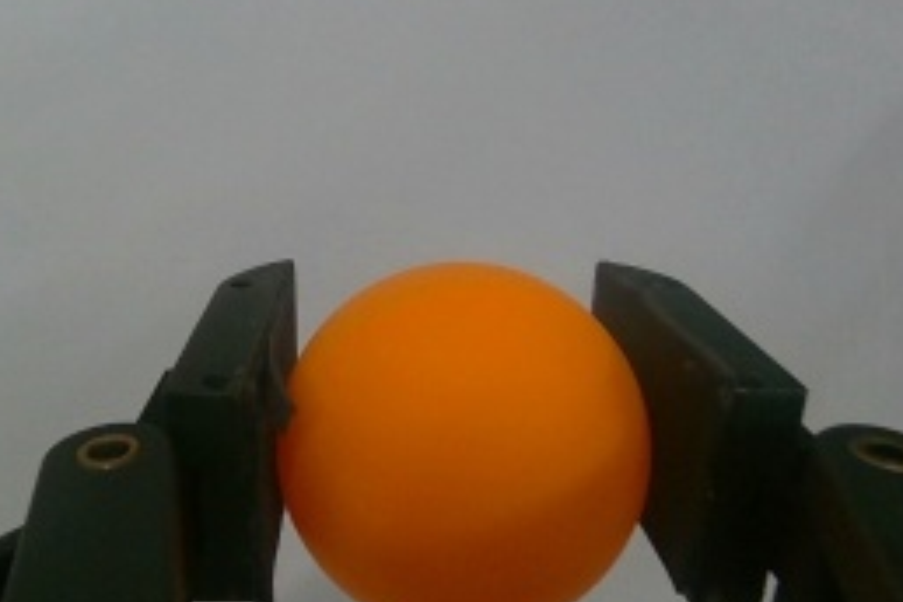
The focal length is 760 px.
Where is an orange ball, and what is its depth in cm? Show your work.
Location: (467, 439)
Edge pixels: (291, 420), (644, 479)
Apparent size = √((644 - 291)² + (479 - 420)²) = 358 px
Actual size ≈ 4.0 cm
Depth = focal length × actual size / apparent size = 760 × 4.0 / 358 = 8.5 cm
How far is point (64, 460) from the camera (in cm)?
7.2
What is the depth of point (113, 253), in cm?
18.5
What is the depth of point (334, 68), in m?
0.219
